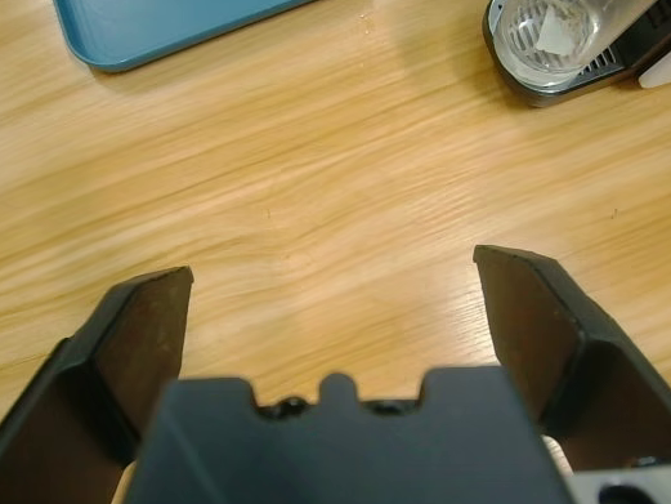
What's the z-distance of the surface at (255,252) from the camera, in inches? 10.6 in.
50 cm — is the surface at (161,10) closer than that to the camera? Yes.
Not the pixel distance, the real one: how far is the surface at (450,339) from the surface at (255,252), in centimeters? 14.8 cm.
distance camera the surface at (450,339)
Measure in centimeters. 25.9 cm.
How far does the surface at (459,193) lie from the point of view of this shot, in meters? 0.276 m.
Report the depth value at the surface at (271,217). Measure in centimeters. 27.3 cm.
